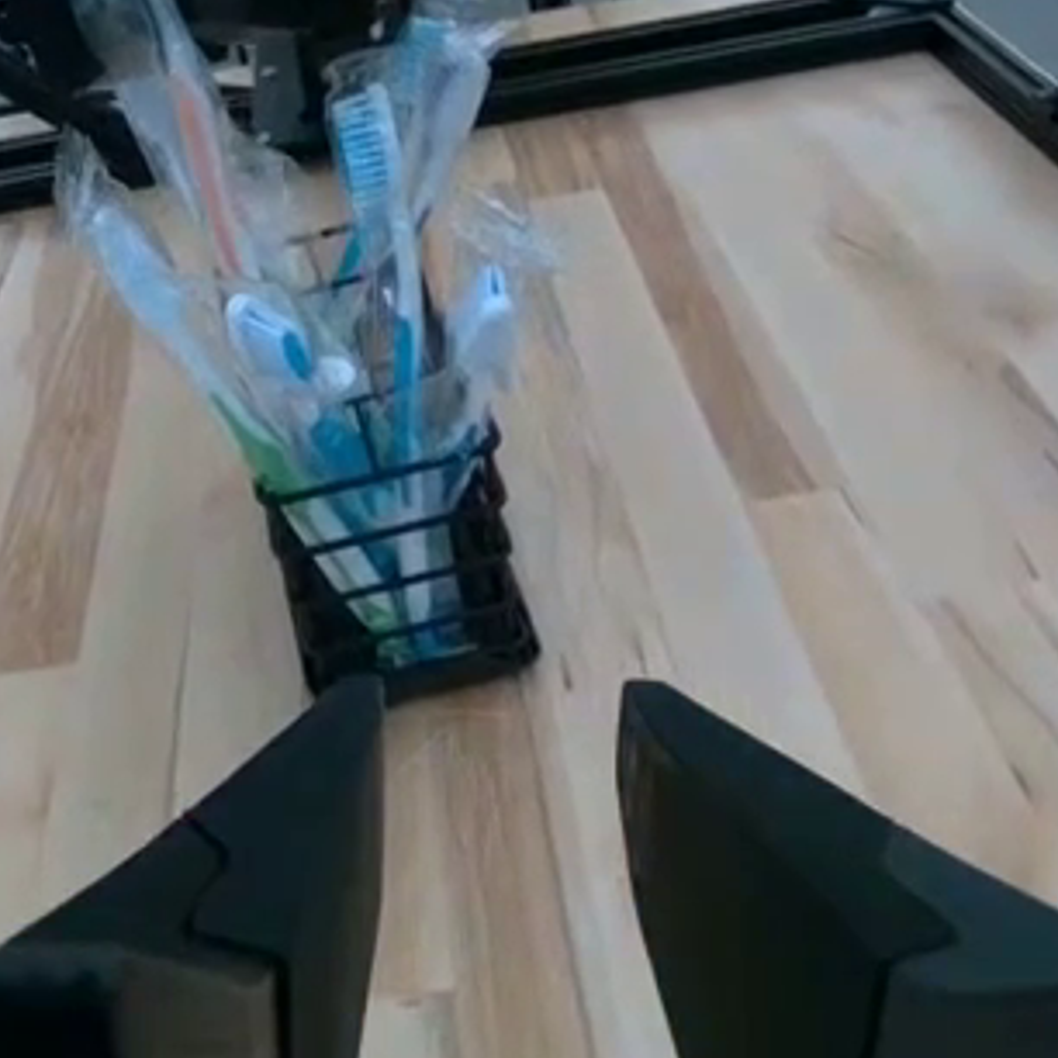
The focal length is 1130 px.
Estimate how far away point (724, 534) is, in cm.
42.6
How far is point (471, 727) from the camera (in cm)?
38.1
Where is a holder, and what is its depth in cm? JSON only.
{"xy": [406, 651], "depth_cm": 38.3}
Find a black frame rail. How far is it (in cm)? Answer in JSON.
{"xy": [890, 15], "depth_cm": 70.0}
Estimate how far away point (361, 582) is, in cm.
36.0
